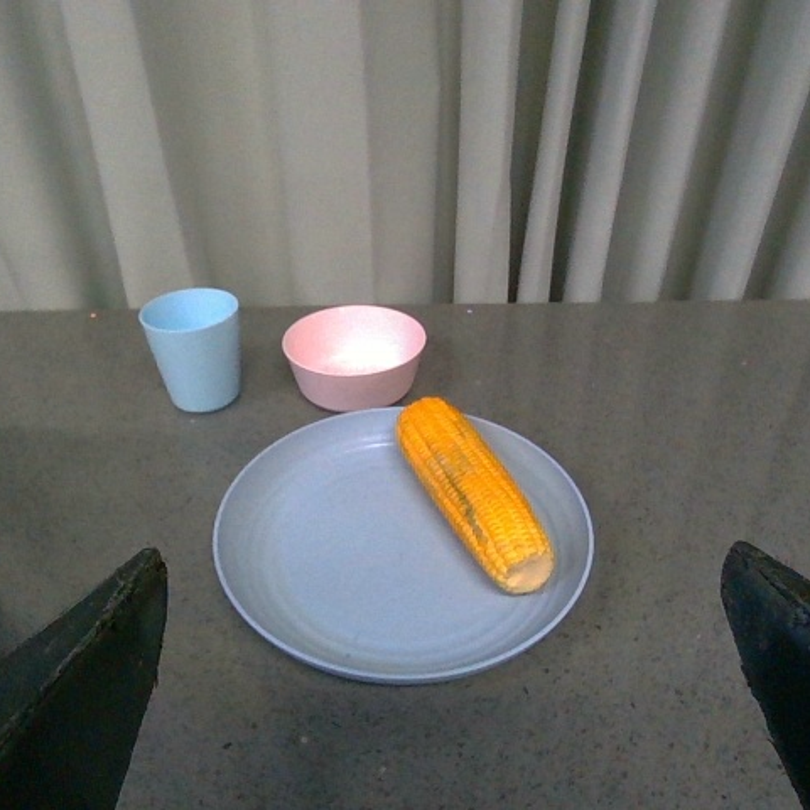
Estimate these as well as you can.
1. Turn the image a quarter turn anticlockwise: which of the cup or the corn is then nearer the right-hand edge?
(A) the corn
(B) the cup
A
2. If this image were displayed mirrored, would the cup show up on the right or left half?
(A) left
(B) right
B
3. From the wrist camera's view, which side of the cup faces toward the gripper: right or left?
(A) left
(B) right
B
